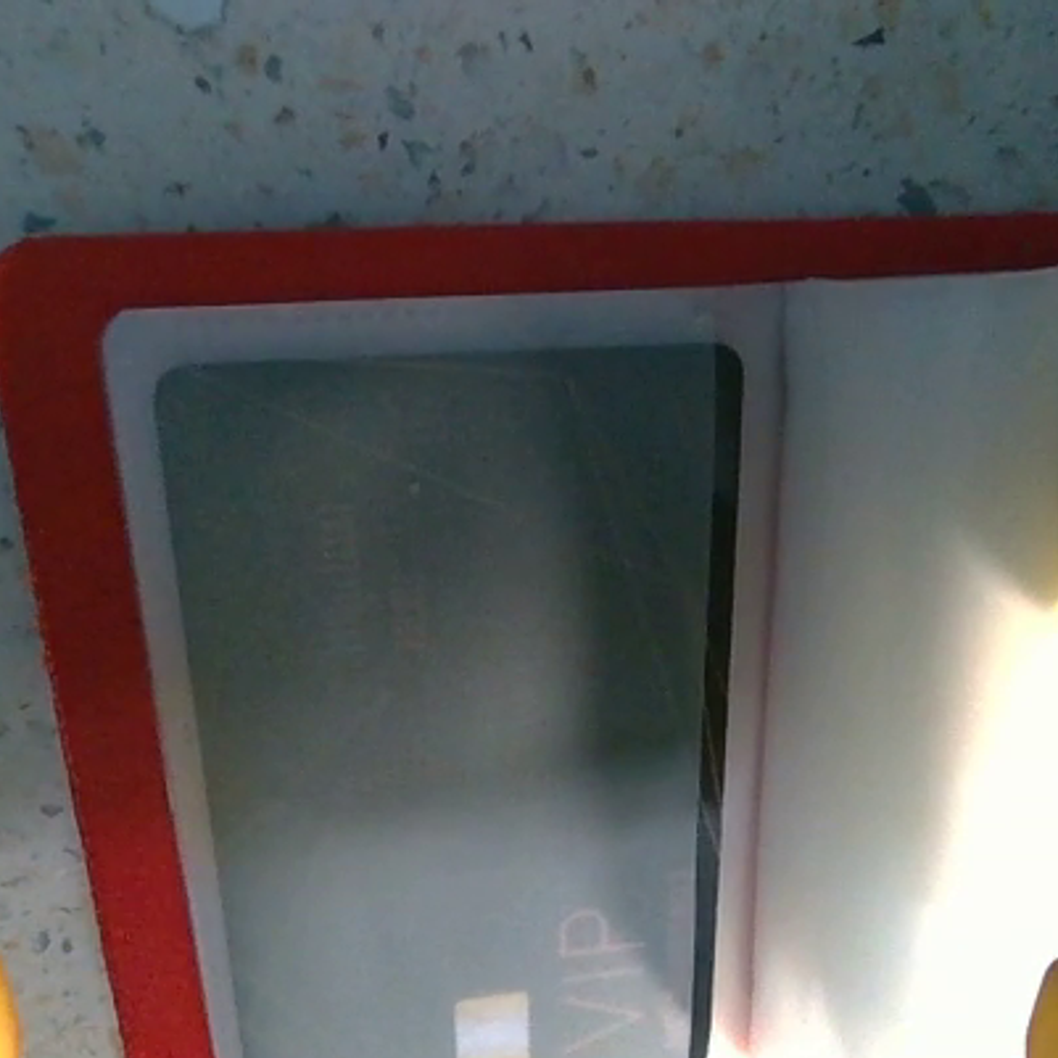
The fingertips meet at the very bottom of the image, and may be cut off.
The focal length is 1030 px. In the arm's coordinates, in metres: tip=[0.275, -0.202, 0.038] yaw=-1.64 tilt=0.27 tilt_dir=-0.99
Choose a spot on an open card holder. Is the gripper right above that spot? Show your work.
Open card holder: pixel (59, 663)
Where the gripper would land: (483, 905)
Error right in the picture: about -0.040 m
Error up in the picture: about 0.028 m
Picture right, in the arm's axes = (cos(yaw), sin(yaw)) = (cos(-1.64), sin(-1.64)) = (-0.069, -0.998)
Picture up, in the arm's axes = (-sin(yaw), cos(yaw)) = (0.998, -0.069)
Move = error right * picture right + error up * picture up = -0.040 * (-0.069, -0.998) + 0.028 * (0.998, -0.069) = (0.031, 0.038) m
New position = tip + move = (0.275, -0.202) + (0.031, 0.038) = (0.306, -0.164) m
Distance to move = sqrt(0.031^2 + 0.038^2) = 0.049 m
Lined up (within 0.02 m)? 0.049 >= 0.02, so no
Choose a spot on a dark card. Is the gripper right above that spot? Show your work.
Dark card: pixel (455, 716)
Where the gripper would land: (483, 905)
Error right in the picture: about -0.003 m
Error up in the picture: about 0.022 m
Picture right, in the arm's axes = (cos(yaw), sin(yaw)) = (cos(-1.64), sin(-1.64)) = (-0.069, -0.998)
Picture up, in the arm's axes = (-sin(yaw), cos(yaw)) = (0.998, -0.069)
Move = error right * picture right + error up * picture up = -0.003 * (-0.069, -0.998) + 0.022 * (0.998, -0.069) = (0.022, 0.001) m
New position = tip + move = (0.275, -0.202) + (0.022, 0.001) = (0.297, -0.201) m
Distance to move = sqrt(0.022^2 + 0.001^2) = 0.022 m
Lined up (within 0.02 m)? 0.022 >= 0.02, so no
